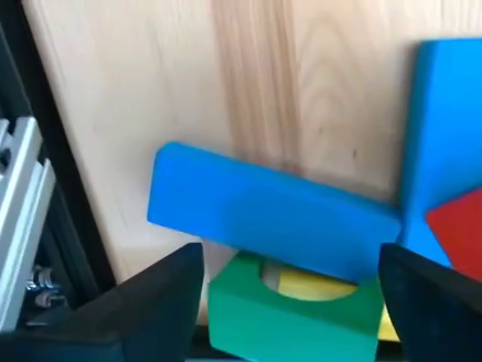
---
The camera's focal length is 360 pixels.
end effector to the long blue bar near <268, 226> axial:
0.020 metres
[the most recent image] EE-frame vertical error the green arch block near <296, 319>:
down: 0.023 metres
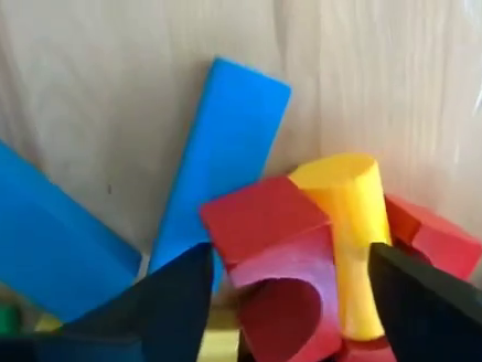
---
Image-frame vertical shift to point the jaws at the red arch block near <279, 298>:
down
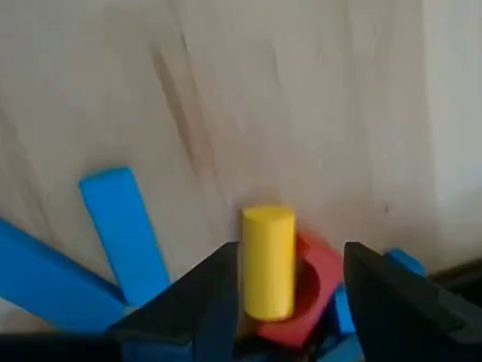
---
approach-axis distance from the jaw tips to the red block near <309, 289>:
0.084 metres
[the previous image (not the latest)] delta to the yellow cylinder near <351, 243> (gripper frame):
right: 0.016 metres; up: 0.005 metres; back: 0.000 metres
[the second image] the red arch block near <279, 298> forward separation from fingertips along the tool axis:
0.013 metres
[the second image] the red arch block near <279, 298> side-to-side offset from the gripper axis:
left: 0.004 metres
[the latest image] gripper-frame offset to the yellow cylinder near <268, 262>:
left: 0.007 metres; down: 0.046 metres; forward: 0.076 metres
